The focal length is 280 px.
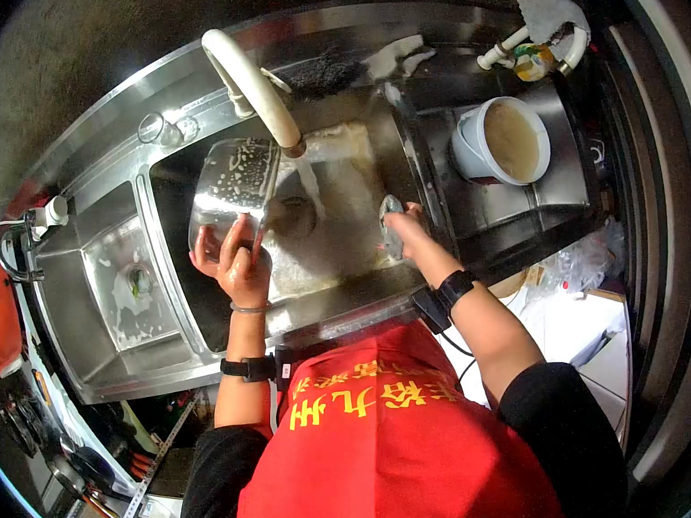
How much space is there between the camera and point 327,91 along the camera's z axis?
1.458 ft

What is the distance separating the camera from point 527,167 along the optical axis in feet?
2.059

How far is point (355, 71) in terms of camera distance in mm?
442

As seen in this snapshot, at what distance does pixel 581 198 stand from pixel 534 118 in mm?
499

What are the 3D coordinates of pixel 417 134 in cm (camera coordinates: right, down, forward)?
(14.0, -24.7, 49.7)

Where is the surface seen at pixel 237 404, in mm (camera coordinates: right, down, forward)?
(-151, 201, 322)

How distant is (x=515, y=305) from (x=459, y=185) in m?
1.165

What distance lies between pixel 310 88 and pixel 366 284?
1.704ft

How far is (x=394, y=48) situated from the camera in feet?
1.392

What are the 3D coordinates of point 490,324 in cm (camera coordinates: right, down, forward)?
(19.6, 9.0, 33.2)

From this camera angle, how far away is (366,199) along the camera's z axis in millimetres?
749

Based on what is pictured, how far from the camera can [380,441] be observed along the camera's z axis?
0.663 feet

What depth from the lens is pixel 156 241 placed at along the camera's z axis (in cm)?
46.4

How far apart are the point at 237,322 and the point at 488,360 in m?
0.354

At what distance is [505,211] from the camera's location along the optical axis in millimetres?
804

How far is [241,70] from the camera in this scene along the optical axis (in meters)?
0.165
